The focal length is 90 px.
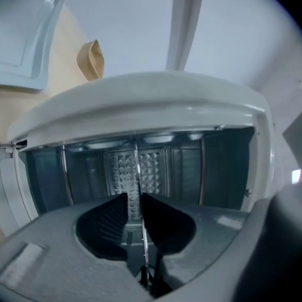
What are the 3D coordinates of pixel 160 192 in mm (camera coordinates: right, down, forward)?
(34, 142, 294)

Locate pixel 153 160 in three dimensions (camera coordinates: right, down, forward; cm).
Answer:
(0.9, 3.1, 28.6)

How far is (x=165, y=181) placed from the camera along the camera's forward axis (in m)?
0.294

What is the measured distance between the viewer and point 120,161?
270 millimetres

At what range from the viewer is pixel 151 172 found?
0.287 metres

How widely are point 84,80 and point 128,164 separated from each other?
1.037ft

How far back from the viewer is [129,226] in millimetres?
277

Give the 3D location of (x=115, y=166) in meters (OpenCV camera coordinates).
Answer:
(-0.110, 0.049, 0.266)

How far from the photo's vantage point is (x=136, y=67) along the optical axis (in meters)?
0.806

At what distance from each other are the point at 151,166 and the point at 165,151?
0.210ft

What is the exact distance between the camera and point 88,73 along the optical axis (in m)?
0.185

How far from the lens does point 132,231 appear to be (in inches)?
10.35

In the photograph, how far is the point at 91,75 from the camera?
19.6 cm

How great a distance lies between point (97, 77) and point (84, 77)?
0.150ft

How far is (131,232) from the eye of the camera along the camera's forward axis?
25.8 centimetres

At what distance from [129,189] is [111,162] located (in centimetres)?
11.0
